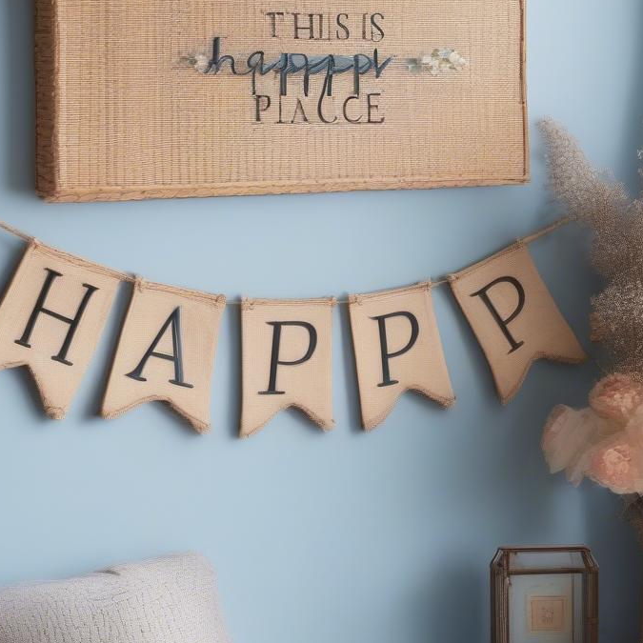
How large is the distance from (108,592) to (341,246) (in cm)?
64

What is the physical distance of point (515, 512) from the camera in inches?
83.0

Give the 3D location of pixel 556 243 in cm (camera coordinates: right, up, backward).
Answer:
(40, 13, -212)

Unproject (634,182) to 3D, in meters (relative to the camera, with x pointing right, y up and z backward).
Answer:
(0.55, 0.24, -2.18)

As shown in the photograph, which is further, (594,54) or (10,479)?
(594,54)

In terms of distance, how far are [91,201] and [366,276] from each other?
17.6 inches

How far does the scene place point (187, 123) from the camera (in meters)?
1.82

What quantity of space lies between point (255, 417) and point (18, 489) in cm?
35

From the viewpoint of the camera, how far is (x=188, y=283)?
1873 millimetres

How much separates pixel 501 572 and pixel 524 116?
0.73m

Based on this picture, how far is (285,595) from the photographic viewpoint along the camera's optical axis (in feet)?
6.38

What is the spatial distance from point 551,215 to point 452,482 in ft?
1.57

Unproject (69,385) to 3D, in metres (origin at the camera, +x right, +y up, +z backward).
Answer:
(-0.36, -0.09, -1.79)

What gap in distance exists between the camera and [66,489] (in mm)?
1811

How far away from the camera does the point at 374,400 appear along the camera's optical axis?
1968mm

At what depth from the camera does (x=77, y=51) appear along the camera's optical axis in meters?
1.75

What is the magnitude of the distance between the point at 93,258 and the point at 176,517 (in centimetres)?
40

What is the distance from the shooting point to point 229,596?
1.91 metres

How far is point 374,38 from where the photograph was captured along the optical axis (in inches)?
76.3
